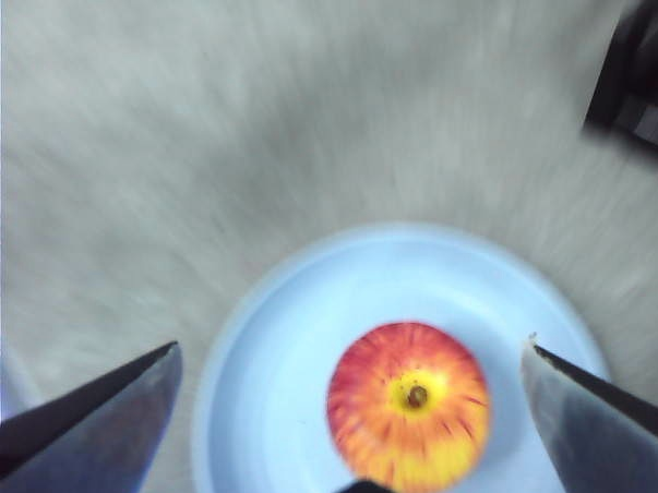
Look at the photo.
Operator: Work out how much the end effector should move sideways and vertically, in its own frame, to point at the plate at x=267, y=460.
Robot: left: 4.7 cm and down: 11.9 cm
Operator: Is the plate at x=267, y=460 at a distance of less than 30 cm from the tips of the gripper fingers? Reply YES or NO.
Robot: YES
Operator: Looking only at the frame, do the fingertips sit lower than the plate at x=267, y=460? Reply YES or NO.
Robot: NO
